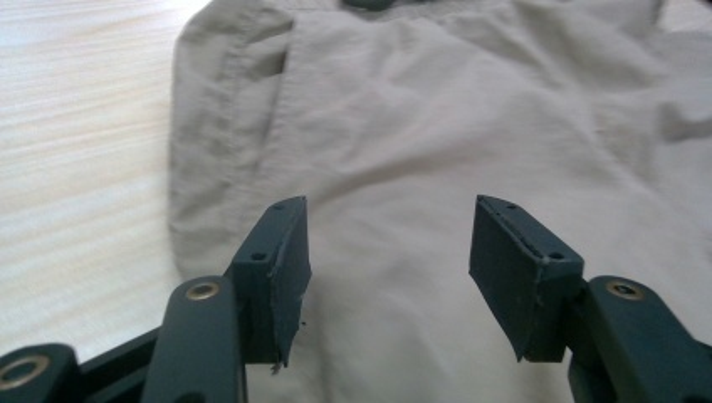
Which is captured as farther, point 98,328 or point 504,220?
point 98,328

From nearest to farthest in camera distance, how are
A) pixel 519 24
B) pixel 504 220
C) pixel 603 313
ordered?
pixel 603 313
pixel 504 220
pixel 519 24

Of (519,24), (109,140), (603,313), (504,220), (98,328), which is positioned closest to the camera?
(603,313)

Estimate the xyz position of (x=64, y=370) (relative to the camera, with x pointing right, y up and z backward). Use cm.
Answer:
(-4.3, -2.5, -5.4)

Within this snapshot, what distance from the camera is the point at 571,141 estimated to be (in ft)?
0.757

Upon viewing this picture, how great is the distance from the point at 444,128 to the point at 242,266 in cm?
16.8

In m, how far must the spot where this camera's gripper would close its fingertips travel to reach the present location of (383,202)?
0.070

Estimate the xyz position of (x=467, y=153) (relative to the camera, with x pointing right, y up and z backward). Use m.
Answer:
(0.065, 0.028, -0.212)

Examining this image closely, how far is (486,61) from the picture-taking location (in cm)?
26.4

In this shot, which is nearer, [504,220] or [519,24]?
[504,220]

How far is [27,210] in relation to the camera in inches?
5.67

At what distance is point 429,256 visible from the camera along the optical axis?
172 mm

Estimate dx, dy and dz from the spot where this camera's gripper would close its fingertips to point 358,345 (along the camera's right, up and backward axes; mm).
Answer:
(-9, -49, -30)

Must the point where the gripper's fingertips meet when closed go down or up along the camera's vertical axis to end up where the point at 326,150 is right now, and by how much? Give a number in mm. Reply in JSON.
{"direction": "up", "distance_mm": 34}

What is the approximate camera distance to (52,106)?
173mm

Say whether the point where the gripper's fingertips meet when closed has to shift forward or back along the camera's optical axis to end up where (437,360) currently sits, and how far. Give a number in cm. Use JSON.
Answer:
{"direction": "forward", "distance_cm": 3.2}

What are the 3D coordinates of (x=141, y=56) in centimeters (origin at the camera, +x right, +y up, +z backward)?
(-12.0, 8.1, -20.2)

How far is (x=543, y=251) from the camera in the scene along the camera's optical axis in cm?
7.4

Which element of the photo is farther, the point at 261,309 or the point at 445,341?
the point at 445,341

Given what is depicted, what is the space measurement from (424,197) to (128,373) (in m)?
0.151

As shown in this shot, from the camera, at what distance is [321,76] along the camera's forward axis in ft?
0.722

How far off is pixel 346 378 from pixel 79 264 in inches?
4.35

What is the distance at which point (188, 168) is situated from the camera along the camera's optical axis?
0.169 meters

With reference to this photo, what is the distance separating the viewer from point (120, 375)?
0.062 meters

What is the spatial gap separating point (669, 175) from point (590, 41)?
0.127m

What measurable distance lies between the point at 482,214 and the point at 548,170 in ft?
0.500

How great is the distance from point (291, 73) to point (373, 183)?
0.088 metres
